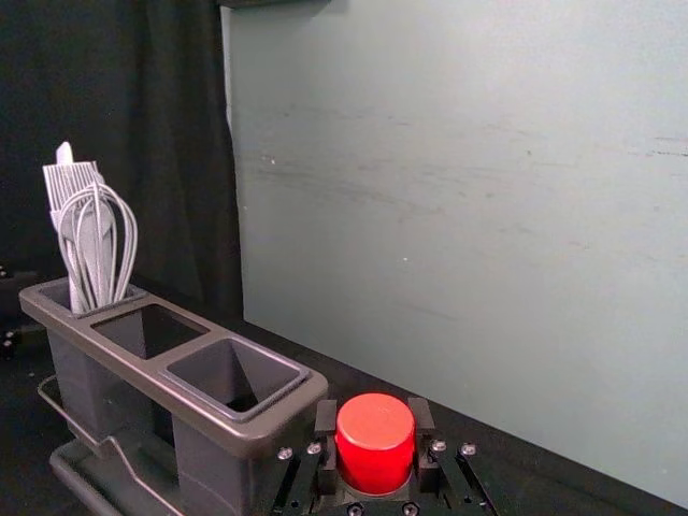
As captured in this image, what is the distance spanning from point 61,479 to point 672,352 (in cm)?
71.6

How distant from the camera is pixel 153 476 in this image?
339 millimetres

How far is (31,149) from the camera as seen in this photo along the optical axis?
0.735 metres

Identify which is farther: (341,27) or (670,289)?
(341,27)

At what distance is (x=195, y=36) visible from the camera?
82.8 cm

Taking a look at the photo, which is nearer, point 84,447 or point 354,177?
point 84,447

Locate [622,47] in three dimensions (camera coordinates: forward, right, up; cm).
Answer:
(51.8, 34.6, 26.1)

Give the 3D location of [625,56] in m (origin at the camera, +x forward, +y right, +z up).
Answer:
(0.519, 0.349, 0.251)

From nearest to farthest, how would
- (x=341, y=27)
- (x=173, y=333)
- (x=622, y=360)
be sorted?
1. (x=173, y=333)
2. (x=622, y=360)
3. (x=341, y=27)

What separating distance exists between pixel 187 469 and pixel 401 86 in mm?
635

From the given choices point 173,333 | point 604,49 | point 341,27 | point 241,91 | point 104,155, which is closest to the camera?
point 173,333

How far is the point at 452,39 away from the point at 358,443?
0.647 m

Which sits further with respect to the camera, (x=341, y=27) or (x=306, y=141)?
(x=306, y=141)

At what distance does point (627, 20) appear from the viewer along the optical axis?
1.673 ft

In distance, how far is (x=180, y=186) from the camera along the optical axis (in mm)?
915

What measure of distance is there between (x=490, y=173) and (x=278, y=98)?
443mm

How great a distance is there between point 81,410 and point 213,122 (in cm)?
71.2

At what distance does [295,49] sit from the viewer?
2.582 feet

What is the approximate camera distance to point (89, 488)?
31.2 cm

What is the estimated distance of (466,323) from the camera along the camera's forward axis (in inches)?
29.00

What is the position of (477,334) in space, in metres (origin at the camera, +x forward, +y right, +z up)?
(0.729, 0.232, -0.131)

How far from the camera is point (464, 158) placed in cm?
66.5

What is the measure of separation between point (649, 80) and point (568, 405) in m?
0.482
